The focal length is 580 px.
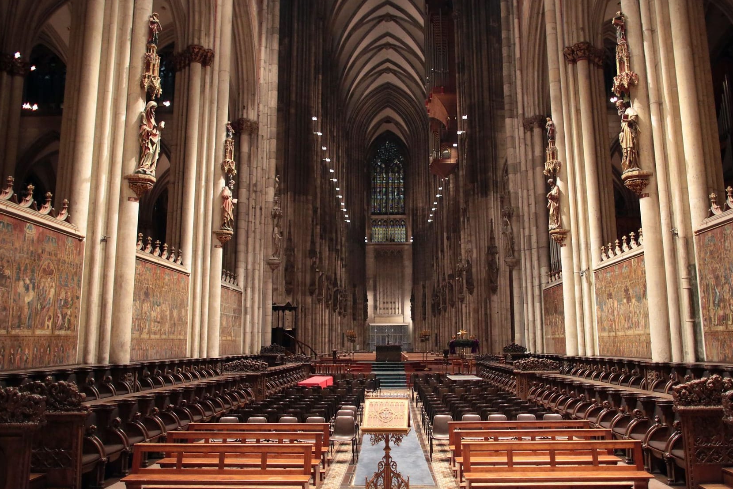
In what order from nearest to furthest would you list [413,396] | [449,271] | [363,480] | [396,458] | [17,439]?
1. [17,439]
2. [363,480]
3. [396,458]
4. [413,396]
5. [449,271]

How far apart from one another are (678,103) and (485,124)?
21.1m

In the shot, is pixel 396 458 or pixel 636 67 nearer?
pixel 396 458

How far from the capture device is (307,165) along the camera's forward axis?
3419 centimetres

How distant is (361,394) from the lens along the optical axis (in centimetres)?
1478

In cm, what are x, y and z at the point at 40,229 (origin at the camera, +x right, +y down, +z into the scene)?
(-529, -23, 968)

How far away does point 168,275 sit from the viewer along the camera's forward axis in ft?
49.4

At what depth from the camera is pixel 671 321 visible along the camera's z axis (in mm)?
10908

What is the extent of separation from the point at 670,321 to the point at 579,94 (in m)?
9.36

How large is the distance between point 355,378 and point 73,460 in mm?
15231

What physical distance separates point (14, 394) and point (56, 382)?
1082mm

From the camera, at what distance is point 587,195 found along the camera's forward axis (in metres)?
17.1

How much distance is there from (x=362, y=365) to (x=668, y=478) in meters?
21.9

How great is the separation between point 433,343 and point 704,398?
49759 millimetres

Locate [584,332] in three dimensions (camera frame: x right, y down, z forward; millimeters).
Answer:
(6462, 2602, 17034)

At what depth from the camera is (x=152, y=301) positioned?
550 inches

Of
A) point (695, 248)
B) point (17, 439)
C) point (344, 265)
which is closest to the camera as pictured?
point (17, 439)

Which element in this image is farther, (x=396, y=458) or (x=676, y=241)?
(x=676, y=241)

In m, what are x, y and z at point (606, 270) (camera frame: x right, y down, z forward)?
(6.40, 0.70, 15.37)

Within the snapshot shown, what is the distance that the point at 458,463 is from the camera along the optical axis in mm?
6941

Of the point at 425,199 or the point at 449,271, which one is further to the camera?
the point at 425,199

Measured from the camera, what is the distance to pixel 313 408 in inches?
415

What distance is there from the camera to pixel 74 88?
11584 millimetres
